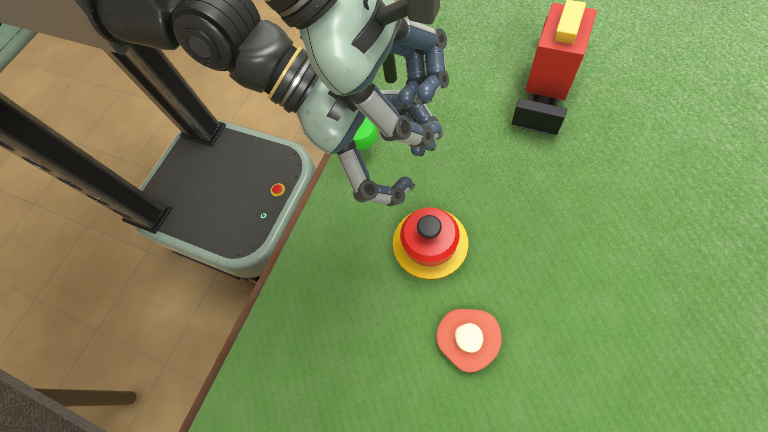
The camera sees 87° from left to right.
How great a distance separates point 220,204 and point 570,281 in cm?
108.9

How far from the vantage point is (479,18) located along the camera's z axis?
33.08 inches

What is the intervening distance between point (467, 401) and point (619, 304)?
258 mm

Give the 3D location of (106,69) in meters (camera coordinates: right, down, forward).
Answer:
(-1.404, -0.741, 2.040)

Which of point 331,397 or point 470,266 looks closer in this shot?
point 331,397

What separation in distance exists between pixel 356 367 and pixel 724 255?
1.836 feet

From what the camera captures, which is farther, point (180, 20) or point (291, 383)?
point (291, 383)

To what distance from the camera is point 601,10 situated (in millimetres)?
808

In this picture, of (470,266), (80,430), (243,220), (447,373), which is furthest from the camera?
(243,220)

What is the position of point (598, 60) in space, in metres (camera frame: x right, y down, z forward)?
(0.403, -0.292, 0.758)

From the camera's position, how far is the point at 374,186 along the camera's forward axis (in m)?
0.414

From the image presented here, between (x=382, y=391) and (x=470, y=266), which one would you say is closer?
(x=382, y=391)

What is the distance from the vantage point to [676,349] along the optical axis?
0.545 meters

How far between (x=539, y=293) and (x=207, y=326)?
121.6 cm

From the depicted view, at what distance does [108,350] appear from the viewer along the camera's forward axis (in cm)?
142.9

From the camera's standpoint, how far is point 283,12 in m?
0.271

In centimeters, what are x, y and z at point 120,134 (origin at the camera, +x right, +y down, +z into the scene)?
(-120.6, -37.3, 184.6)

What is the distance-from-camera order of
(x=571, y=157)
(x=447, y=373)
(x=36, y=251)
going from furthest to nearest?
(x=36, y=251) > (x=571, y=157) > (x=447, y=373)

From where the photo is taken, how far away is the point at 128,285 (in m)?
1.524

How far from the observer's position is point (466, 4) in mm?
862

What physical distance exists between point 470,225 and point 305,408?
0.369 m

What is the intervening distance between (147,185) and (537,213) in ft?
4.236

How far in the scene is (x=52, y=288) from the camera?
5.115 feet
